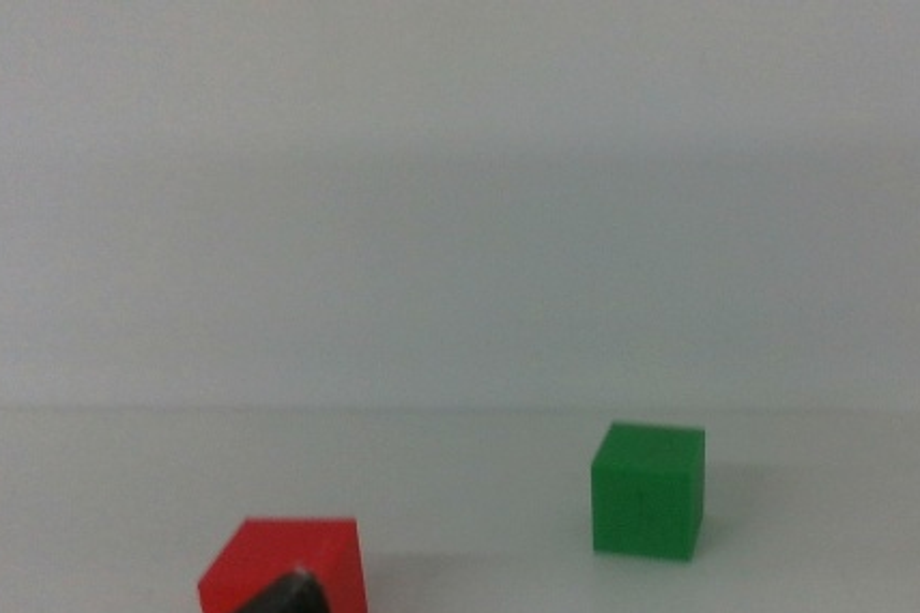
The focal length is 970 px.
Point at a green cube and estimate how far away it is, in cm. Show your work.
Position in the image: (650, 489)
Endpoints: (648, 424), (648, 558)
Size in the image = 558 - 424 = 134 px
True size ~ 6.9 cm
Distance from the camera = focal length * true size / size in the image = 970 * 6.9 / 134 = 49.9 cm
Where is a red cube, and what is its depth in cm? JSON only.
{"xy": [295, 545], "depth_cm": 41.5}
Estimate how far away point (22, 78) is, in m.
0.587
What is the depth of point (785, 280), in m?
0.616
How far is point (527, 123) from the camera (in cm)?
58.1
